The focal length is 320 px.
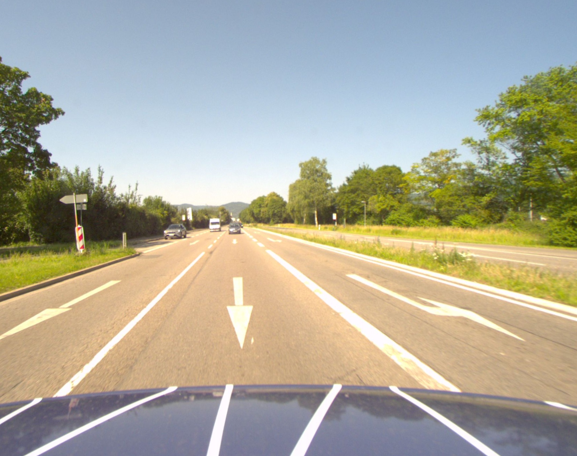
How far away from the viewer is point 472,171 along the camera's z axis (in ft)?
160

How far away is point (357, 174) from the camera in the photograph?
80257 mm

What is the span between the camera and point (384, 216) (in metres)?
65.1

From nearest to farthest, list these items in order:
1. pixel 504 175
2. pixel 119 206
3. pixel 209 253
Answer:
pixel 209 253
pixel 119 206
pixel 504 175

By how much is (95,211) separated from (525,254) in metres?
29.8

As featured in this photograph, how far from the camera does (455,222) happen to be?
154 feet

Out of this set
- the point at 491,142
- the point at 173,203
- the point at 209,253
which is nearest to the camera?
the point at 209,253

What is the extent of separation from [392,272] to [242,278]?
4573 mm

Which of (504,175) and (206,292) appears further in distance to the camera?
(504,175)

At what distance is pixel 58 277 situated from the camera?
8684 mm

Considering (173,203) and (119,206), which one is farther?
(173,203)

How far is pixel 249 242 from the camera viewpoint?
2540cm

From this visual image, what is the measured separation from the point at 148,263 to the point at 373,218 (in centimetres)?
5935

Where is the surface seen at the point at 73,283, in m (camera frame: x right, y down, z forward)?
(-6.45, 1.67, 8.56)

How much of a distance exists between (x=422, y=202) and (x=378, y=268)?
56.4 metres

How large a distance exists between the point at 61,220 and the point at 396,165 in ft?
223

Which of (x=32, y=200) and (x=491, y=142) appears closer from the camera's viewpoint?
(x=32, y=200)

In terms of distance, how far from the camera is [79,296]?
682 centimetres

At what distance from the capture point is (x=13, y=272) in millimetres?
8960

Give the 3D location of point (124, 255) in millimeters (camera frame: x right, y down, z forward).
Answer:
(-8033, 1369, 14364)

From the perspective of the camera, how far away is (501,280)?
827 cm

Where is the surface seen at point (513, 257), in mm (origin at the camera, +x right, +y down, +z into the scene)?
(10069, 1360, 16975)

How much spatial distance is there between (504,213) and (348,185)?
3681 cm
